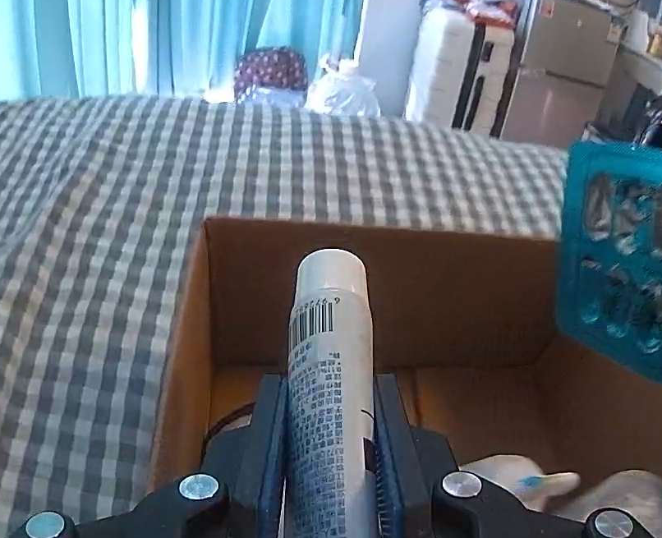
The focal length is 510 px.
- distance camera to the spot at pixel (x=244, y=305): 10 in
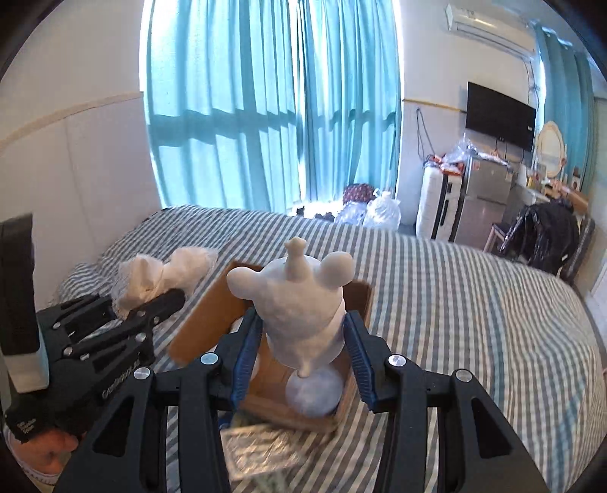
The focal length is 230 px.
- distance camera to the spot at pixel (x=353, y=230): 22 in
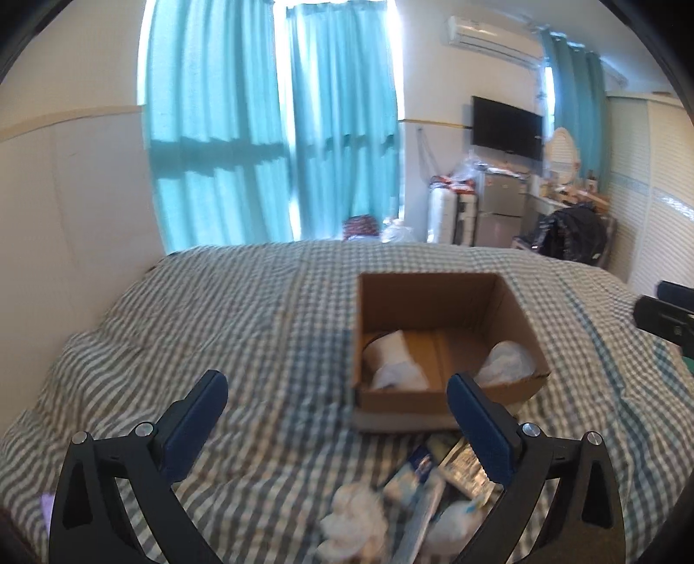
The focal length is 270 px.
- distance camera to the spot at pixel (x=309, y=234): 95 in
